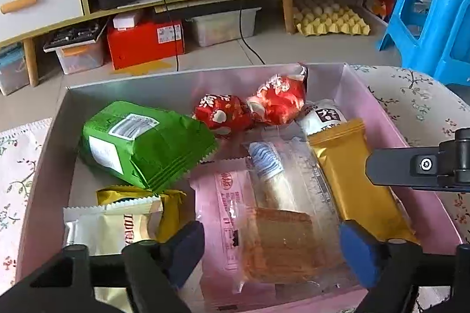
The true width of the green bag at (142, 145) is 2.0 inches.
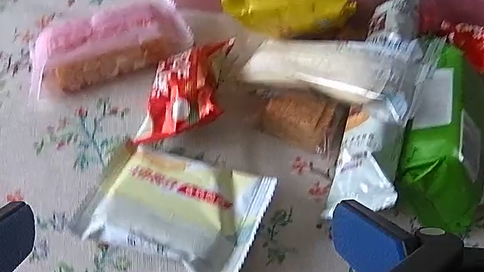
The true width of the pink cake pack at (106, 44) is 1.7 inches.
